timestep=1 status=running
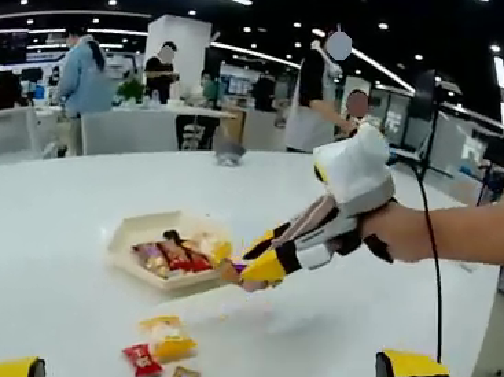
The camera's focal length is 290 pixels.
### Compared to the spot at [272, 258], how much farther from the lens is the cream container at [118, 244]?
about 14.0 cm

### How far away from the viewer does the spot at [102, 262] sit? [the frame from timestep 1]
about 40.1 cm

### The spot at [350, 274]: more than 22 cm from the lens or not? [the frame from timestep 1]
yes

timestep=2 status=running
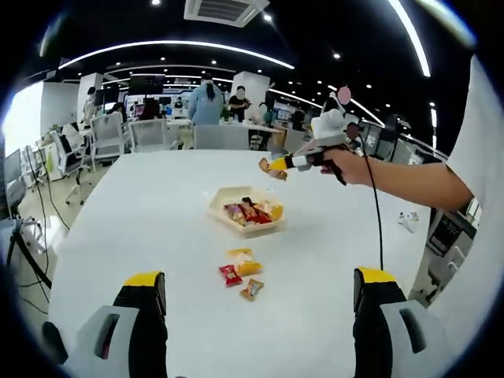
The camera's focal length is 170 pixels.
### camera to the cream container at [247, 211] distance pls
about 45.4 cm

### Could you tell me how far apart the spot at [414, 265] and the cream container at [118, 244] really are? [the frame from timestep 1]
about 63.1 cm

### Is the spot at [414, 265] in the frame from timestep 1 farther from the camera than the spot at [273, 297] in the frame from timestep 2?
yes

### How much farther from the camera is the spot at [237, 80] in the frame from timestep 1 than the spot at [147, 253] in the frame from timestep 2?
562.5 cm

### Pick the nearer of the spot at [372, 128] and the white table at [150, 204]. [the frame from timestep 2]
the white table at [150, 204]

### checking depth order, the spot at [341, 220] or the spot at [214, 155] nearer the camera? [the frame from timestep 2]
the spot at [341, 220]

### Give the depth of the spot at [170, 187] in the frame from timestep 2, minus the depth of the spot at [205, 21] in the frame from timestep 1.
-484.8 cm

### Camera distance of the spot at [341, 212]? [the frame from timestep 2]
about 57.7 cm

